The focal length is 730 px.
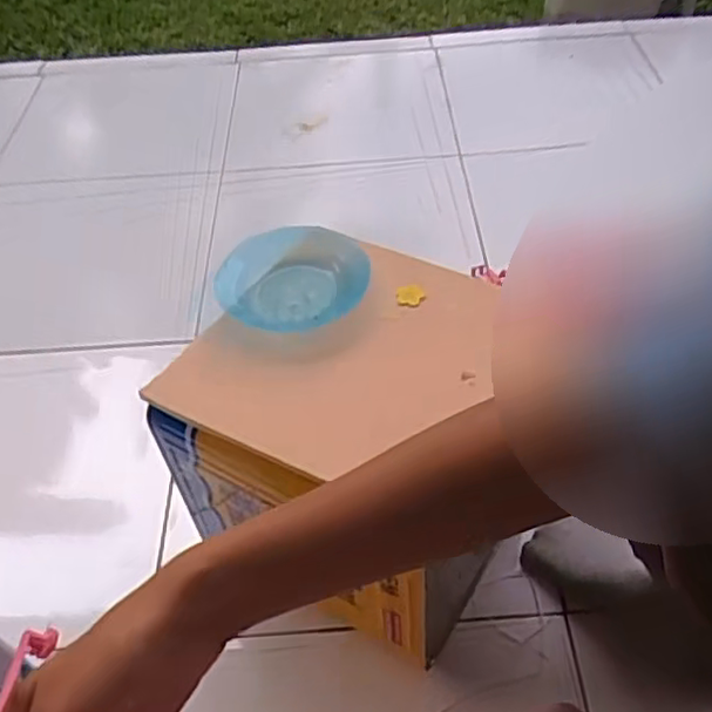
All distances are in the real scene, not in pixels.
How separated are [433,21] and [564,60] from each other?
34.86 inches

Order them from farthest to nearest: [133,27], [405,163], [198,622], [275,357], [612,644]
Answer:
[133,27] > [405,163] > [612,644] > [275,357] > [198,622]

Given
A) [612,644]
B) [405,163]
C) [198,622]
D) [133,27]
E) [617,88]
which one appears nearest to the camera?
[198,622]

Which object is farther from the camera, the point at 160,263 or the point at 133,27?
the point at 133,27

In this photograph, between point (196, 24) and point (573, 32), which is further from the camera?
point (196, 24)

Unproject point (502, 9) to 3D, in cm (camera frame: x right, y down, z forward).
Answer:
(42.2, -99.3, 212.5)

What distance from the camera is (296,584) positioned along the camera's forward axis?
0.323 metres

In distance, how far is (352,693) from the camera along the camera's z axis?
61.6 cm

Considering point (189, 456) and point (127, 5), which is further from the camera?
point (127, 5)

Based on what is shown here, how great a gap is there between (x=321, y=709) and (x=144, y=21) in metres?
1.968

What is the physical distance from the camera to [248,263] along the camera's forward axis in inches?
24.33

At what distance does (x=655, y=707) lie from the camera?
0.606m

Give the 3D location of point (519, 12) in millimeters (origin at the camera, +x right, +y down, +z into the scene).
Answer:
(460, -968, 2082)

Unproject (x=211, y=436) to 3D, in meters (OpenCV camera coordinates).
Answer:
(-0.108, 0.061, 0.551)

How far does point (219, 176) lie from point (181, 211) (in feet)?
0.306

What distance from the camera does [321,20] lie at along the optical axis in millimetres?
2110

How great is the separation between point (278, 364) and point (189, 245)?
0.744 metres

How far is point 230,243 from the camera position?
1280 millimetres

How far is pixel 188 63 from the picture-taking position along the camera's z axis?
1396 millimetres

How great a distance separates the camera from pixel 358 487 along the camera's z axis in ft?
1.088

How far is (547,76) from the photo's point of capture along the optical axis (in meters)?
1.353

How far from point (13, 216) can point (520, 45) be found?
0.964 meters

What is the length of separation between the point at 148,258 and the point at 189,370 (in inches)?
29.90
